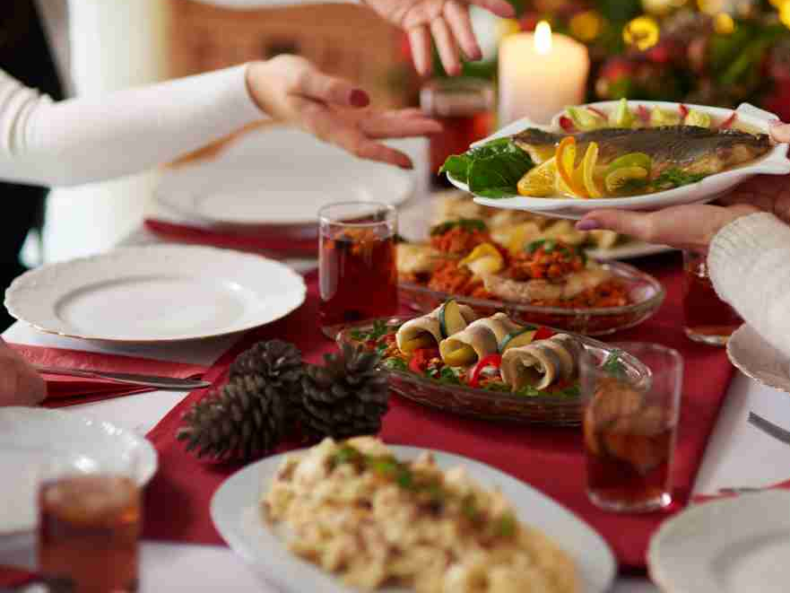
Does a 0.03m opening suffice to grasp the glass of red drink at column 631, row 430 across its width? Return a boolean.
False
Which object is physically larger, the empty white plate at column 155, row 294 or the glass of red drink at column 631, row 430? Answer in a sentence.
Between the glass of red drink at column 631, row 430 and the empty white plate at column 155, row 294, the physically larger object is the empty white plate.
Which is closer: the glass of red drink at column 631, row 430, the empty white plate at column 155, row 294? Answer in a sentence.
Of the glass of red drink at column 631, row 430 and the empty white plate at column 155, row 294, the lower depth value goes to the glass of red drink.
